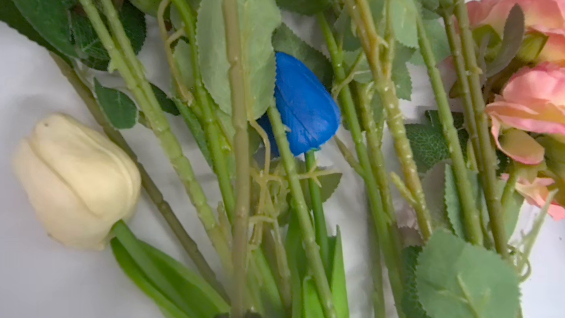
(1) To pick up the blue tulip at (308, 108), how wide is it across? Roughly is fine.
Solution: Roughly 2 centimetres.
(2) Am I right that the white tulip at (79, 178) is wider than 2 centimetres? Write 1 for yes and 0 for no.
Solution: 1
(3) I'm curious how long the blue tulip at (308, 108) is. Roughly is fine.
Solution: Roughly 4 centimetres.
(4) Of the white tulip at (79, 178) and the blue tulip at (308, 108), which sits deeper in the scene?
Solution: The blue tulip.
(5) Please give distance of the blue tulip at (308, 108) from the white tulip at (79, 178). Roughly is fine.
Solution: Roughly 8 centimetres.
